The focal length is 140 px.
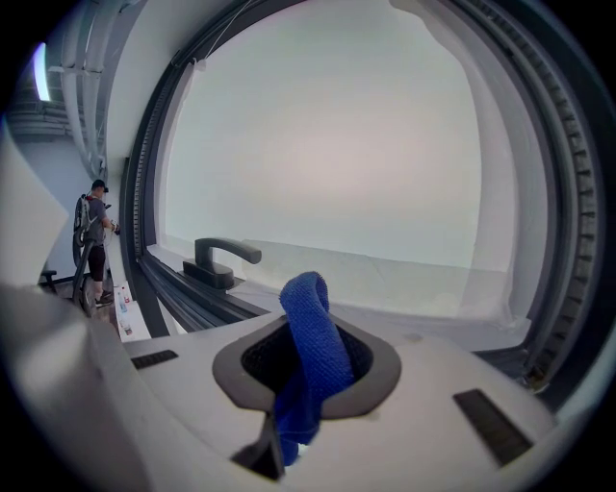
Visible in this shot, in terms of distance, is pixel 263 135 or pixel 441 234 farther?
pixel 263 135

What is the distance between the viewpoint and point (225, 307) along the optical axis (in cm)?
13.2

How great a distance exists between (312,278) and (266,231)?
0.10 meters

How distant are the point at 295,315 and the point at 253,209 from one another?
139mm

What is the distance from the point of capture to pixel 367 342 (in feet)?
0.21

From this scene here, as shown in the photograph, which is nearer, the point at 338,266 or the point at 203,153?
the point at 338,266

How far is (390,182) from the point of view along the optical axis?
4.37 inches

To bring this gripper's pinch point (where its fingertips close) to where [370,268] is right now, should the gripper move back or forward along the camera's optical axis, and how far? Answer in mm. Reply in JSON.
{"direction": "forward", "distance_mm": 20}

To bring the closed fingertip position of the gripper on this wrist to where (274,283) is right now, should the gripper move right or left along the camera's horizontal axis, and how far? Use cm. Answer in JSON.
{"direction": "left", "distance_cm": 3.6}

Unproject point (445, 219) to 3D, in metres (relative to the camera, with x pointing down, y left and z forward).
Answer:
(-0.019, -0.114, 0.096)

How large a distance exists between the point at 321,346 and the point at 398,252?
3.86 inches

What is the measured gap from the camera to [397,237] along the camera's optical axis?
114 mm

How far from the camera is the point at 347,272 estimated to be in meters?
0.14

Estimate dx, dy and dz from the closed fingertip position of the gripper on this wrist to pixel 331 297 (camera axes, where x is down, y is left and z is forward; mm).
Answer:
(5, -29, 38)

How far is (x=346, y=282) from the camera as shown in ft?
0.45

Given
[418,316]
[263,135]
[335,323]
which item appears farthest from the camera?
[263,135]

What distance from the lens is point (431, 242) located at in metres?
0.10

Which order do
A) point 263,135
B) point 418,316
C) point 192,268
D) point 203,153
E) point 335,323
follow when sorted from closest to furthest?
point 335,323
point 418,316
point 263,135
point 192,268
point 203,153

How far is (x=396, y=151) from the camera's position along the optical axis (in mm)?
105

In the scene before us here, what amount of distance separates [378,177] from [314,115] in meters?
0.10

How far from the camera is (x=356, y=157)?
11.9 centimetres

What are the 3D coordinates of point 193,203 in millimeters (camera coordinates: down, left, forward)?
(-76, 226, 234)

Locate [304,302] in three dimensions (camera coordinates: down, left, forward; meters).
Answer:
(0.036, 0.003, 0.083)

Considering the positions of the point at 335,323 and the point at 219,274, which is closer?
the point at 335,323

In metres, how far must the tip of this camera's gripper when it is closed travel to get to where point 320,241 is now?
0.07

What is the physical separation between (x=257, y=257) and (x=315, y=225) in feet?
0.22

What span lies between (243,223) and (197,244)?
8.1 cm
